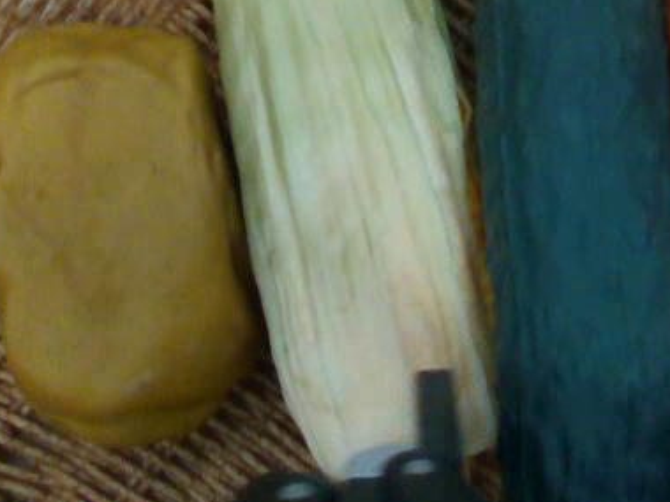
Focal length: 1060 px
the cucumber at <579, 198> depth value:
19.3 cm
measured distance the corn at <341, 180> to pixel <471, 409>:
5.2 cm
the corn at <341, 180> depth from viewpoint:
21.3 cm
viewer distance to pixel <420, 7>:
22.8 cm
